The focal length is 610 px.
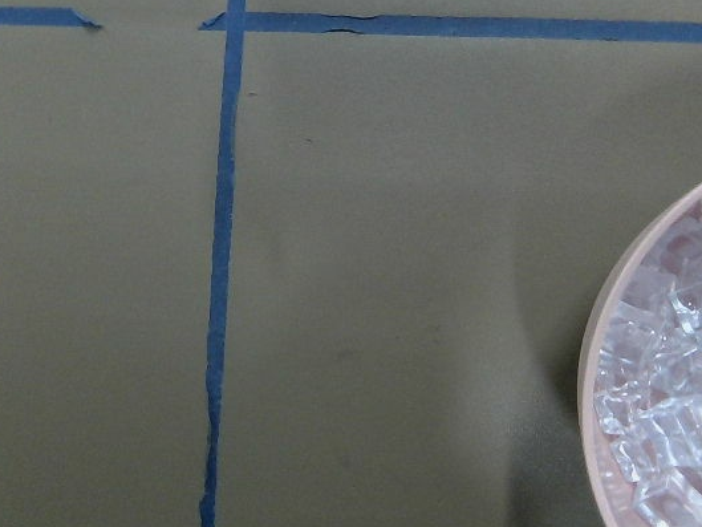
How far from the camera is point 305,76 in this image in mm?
318

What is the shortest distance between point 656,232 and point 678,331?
69 millimetres

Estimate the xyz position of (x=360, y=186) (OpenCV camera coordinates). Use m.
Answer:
(0.005, -0.040, 0.319)

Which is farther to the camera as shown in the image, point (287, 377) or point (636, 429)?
point (287, 377)

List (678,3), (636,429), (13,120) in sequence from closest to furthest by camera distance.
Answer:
1. (636,429)
2. (678,3)
3. (13,120)

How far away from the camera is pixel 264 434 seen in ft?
1.092

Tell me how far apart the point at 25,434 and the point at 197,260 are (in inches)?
5.47

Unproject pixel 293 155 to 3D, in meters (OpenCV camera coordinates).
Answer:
(-0.030, -0.057, 0.322)

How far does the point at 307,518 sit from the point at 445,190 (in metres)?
0.189

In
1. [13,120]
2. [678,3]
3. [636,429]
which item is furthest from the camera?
[13,120]

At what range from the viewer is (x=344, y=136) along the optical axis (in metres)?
0.318

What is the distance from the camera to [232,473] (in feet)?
1.102

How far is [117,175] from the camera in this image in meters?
0.333

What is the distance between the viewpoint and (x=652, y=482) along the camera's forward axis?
26.5 cm

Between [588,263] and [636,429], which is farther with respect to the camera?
[588,263]

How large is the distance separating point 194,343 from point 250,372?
3.4 cm

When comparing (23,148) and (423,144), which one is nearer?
(423,144)

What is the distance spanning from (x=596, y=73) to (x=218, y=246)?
8.41 inches

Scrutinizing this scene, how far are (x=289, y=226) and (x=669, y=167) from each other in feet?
0.636

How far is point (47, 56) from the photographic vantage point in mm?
334

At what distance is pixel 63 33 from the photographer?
33.2 centimetres

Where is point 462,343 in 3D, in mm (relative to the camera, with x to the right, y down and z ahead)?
(58, 41, 317)

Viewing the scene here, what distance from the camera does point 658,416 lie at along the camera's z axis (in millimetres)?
261
